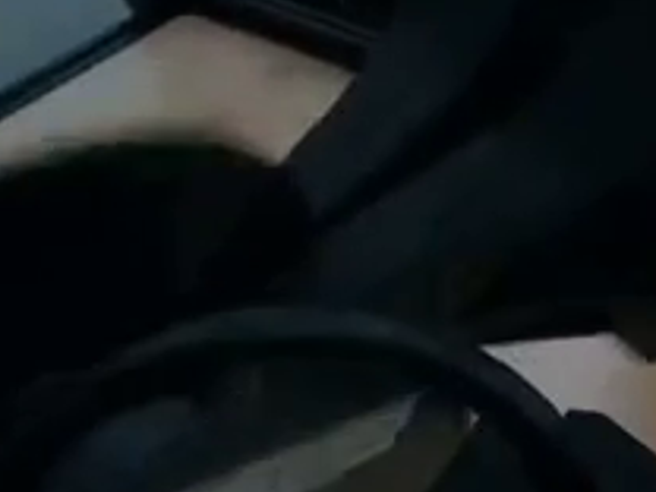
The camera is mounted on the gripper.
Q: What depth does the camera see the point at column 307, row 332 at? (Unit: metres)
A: 0.120 m
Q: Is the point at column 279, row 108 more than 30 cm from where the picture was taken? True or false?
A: True
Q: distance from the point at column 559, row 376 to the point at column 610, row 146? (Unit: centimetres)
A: 31.2 cm
